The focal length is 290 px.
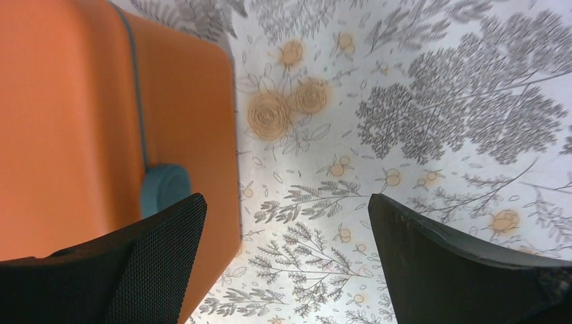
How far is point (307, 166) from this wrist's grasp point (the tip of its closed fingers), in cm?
11.7

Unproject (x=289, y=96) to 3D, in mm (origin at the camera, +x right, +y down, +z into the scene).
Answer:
(0, -60, 253)

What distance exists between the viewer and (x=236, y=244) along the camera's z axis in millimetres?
289

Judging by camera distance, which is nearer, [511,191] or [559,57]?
[559,57]

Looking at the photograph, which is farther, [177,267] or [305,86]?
[305,86]

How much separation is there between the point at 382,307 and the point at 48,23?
31.3 centimetres

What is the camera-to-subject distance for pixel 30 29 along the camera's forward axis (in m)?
0.118

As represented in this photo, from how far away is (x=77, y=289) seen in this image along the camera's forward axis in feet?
0.201

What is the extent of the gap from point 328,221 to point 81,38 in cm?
22.1

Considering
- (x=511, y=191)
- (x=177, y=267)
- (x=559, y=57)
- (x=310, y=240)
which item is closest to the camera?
(x=177, y=267)

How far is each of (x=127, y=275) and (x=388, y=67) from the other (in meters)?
0.220

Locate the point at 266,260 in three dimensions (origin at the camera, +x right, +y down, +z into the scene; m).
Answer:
(-0.023, 0.097, 0.298)

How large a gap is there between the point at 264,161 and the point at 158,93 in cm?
12.8

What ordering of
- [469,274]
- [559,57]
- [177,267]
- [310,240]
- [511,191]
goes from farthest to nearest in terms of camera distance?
[310,240], [511,191], [559,57], [177,267], [469,274]

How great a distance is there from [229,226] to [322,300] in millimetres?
121

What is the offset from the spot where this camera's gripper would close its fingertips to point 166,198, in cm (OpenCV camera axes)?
(-6.5, -0.1, 0.8)

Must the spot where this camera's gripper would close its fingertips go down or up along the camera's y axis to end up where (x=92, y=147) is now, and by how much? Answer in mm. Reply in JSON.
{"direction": "up", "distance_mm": 26}

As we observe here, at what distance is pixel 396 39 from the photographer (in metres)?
0.222

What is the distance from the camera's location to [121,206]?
0.141m

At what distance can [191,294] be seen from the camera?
20.7 cm

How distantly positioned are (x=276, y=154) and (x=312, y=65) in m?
0.083

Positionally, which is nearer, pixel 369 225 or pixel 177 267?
pixel 177 267

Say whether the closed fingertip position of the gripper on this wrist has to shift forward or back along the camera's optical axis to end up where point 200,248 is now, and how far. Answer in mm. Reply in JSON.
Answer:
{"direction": "forward", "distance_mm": 66}

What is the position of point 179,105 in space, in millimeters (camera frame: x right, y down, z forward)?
(-68, -37, 180)

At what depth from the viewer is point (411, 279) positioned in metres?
0.101

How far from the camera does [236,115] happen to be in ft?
0.883

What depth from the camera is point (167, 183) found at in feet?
0.512
